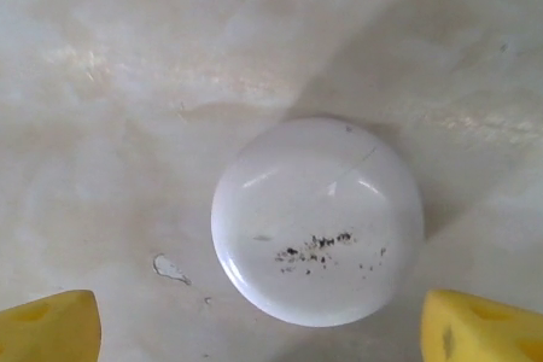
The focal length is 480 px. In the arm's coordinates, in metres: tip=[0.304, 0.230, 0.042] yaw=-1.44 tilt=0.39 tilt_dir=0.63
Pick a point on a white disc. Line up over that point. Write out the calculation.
White disc: at (319, 221)
Going straight down, the gripper lands at: (269, 290)
Offset right in the picture ≈ 0.010 m
Offset up in the picture ≈ 0.017 m
Picture right, in the arm's axes = (cos(yaw), sin(yaw)) = (cos(-1.44), sin(-1.44)) = (0.130, -0.991)
Picture up, in the arm's axes = (-sin(yaw), cos(yaw)) = (0.991, 0.130)
Move = offset right × picture right + offset up × picture up = 0.010 × (0.130, -0.991) + 0.017 × (0.991, 0.130) = (0.018, -0.008) m
Goal = tip + move = (0.304, 0.230) + (0.018, -0.008) = (0.322, 0.222) m
Distance to move = √(0.018² + (-0.008)²) = 0.01970 m
Lined up already (within 0.02 m)? 0.01970 < 0.02, so yes
